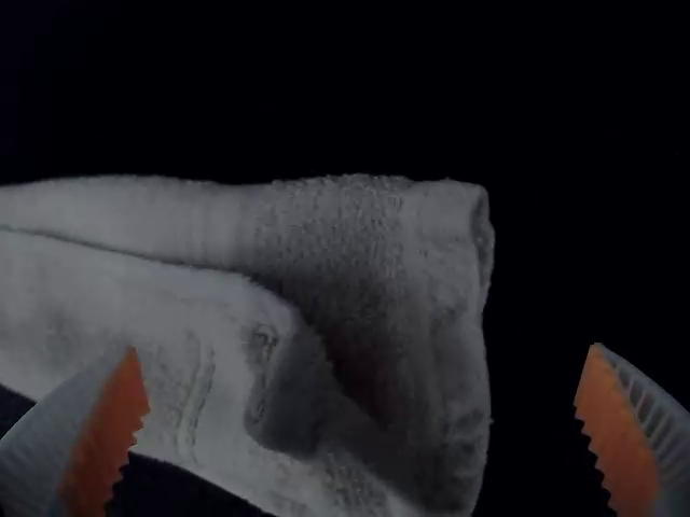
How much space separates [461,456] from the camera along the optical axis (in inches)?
5.75

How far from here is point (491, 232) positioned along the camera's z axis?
0.148m

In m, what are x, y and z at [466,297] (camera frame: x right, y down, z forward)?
(0.028, 0.007, 0.145)

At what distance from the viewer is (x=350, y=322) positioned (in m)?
0.154

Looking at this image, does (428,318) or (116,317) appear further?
(116,317)

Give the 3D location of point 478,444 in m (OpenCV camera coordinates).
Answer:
(0.032, 0.045, 0.145)

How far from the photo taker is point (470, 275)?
0.144m

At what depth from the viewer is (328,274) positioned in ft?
0.514

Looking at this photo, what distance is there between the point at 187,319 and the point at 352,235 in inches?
2.48

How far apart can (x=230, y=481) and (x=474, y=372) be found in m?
0.080

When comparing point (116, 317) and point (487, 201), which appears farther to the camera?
point (116, 317)

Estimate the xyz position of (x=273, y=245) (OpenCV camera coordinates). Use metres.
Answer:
(-0.022, -0.007, 0.165)

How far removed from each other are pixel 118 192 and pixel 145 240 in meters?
0.026

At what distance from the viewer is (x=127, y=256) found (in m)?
0.196

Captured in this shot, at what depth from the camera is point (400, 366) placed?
0.150 m

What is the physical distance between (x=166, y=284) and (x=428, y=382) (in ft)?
0.299

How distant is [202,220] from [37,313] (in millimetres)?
106

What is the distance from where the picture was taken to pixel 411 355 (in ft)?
0.491

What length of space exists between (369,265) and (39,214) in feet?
0.535

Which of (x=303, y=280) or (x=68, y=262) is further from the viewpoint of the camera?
(x=68, y=262)

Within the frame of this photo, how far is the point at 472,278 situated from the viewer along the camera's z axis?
5.67 inches
